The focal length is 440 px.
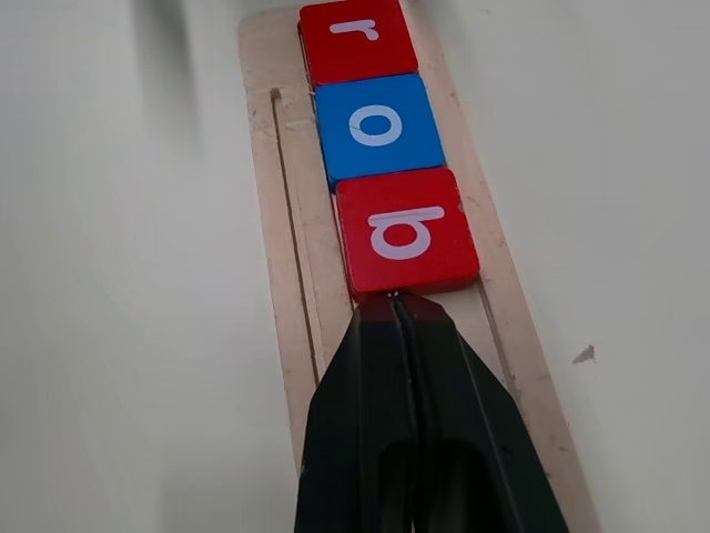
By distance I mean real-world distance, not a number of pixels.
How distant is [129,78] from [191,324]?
0.305 feet

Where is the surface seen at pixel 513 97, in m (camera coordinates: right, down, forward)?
(0.052, -0.053, 0.137)

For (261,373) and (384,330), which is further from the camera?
(261,373)

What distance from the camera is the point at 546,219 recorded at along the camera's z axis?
121mm

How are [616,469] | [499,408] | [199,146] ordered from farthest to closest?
[199,146] → [616,469] → [499,408]

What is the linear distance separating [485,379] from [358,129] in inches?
2.87

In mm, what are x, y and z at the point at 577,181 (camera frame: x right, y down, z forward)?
(66, -24, 125)

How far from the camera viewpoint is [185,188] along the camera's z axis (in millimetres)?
132

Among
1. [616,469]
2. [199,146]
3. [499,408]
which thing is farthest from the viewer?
[199,146]

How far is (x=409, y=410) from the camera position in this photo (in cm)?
6.2

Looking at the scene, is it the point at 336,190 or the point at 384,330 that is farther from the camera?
the point at 336,190

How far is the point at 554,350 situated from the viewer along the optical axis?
10.8cm

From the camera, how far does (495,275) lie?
0.111 metres

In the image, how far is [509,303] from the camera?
10.9 cm

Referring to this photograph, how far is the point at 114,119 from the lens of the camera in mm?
143

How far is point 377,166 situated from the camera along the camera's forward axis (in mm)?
110

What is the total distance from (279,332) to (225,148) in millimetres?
63

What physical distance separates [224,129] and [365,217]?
0.064 m

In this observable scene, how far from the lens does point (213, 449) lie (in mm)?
107

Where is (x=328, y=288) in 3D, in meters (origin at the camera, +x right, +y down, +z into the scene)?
(-0.005, 0.006, 0.109)

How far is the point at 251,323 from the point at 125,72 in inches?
4.05

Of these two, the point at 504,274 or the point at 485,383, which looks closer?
the point at 485,383
